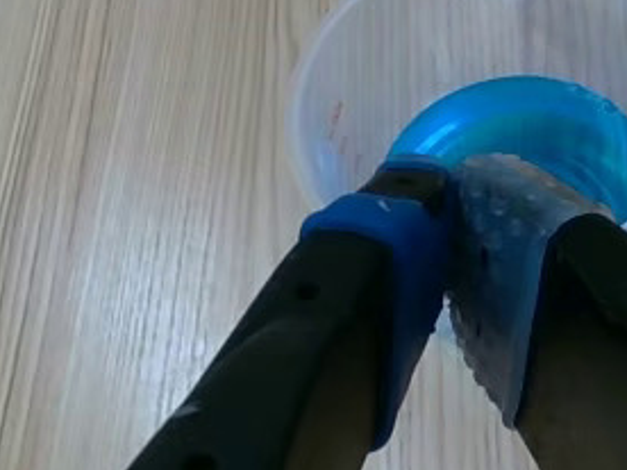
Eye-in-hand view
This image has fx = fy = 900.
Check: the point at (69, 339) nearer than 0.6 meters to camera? yes
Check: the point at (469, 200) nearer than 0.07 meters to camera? no
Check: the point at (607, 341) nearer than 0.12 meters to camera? yes
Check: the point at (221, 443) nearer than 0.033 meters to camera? no
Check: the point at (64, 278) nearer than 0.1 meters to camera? no
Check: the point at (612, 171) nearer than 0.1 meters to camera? no
